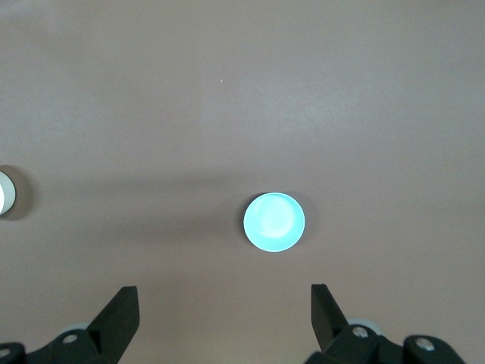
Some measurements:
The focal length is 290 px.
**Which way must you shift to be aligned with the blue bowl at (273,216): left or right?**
right

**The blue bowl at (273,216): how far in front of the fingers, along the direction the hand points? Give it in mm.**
434

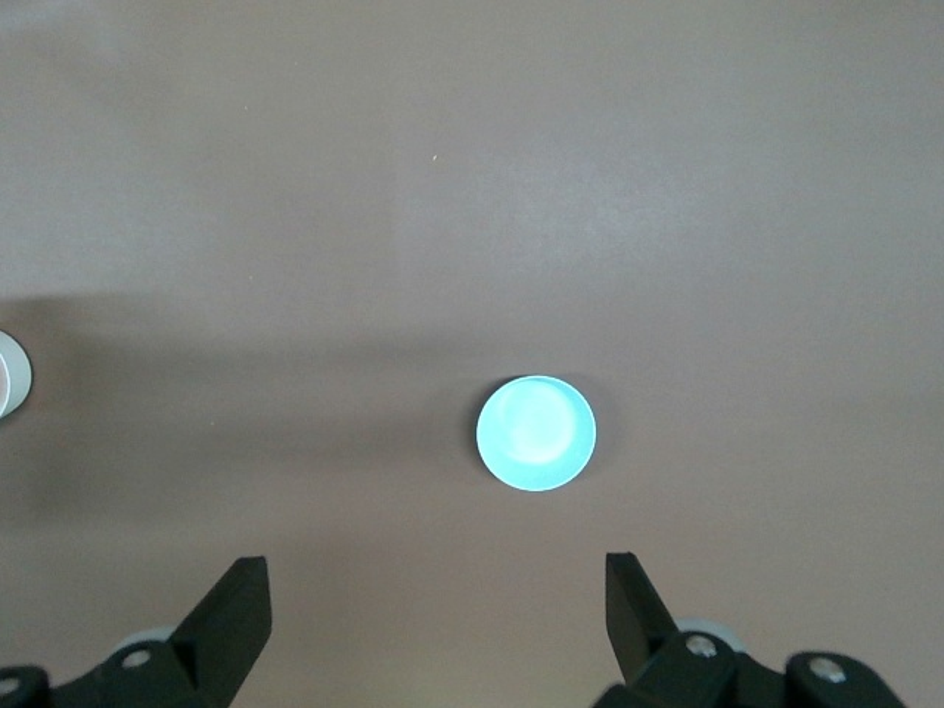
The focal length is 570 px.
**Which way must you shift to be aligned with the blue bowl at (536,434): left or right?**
right

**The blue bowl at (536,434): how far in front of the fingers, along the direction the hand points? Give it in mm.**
434

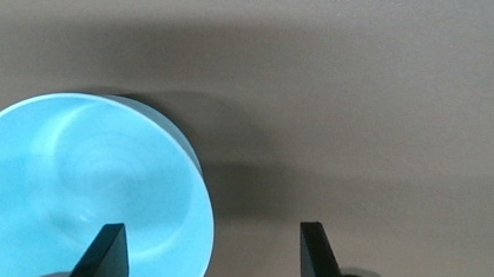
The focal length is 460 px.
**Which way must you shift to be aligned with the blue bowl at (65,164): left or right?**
left

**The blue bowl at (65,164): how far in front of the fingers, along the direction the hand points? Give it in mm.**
71

